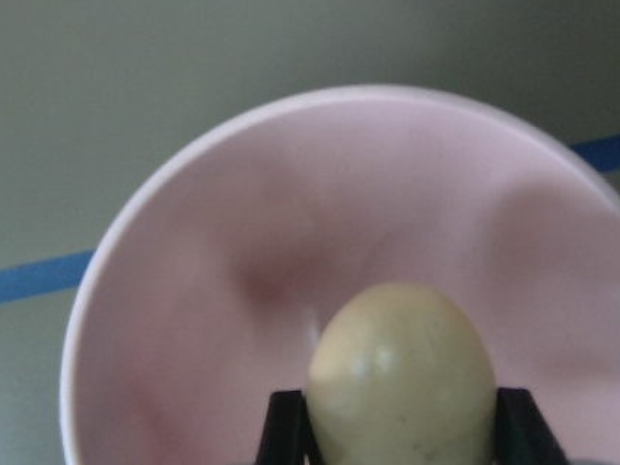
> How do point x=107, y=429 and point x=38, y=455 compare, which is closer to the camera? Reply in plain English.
Looks like point x=107, y=429.
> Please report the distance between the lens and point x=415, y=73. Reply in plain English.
Looks like 19.0 cm.
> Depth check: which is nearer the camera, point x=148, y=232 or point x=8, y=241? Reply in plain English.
Point x=148, y=232 is closer to the camera.
